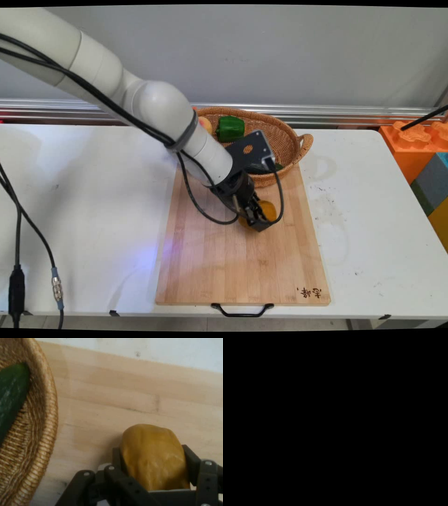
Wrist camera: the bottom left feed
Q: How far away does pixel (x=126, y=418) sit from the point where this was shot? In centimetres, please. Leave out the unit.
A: 21.5
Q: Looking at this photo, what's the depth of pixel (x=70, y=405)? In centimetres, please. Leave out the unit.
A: 21.8
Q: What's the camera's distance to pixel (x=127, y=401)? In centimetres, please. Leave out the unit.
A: 22.1
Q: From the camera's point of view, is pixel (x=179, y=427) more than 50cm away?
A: Nope
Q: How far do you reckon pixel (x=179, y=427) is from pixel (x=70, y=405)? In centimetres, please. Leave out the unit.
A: 11.3
